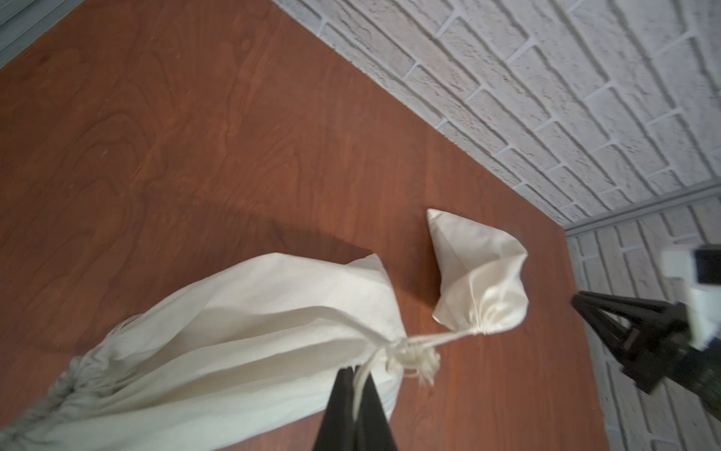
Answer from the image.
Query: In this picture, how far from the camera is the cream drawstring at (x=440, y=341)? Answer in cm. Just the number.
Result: 38.4
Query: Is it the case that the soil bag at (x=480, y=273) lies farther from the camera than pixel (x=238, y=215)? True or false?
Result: true
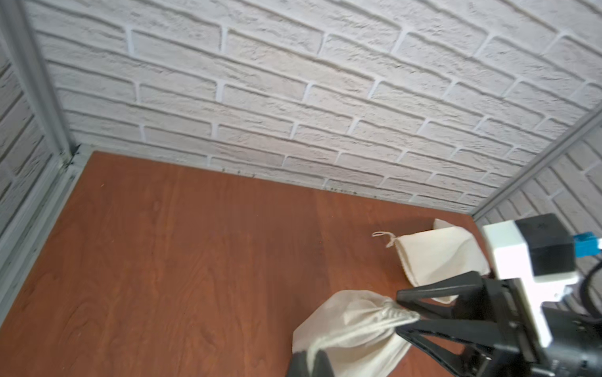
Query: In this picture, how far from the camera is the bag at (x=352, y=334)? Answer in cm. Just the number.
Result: 24.8
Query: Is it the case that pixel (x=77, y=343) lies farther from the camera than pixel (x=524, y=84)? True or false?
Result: false
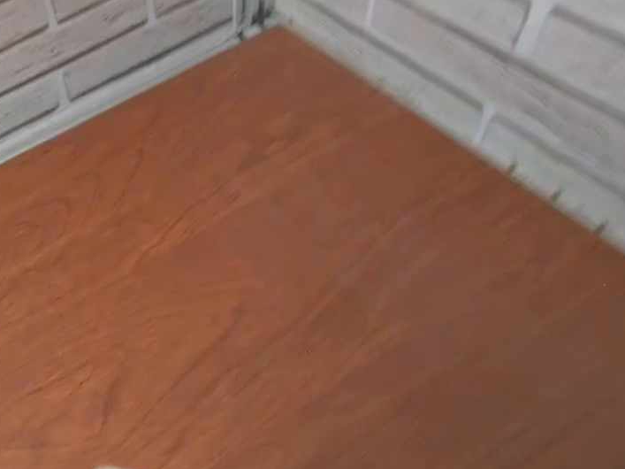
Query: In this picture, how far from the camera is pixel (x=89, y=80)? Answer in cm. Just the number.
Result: 63.4
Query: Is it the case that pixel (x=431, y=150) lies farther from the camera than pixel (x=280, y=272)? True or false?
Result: true
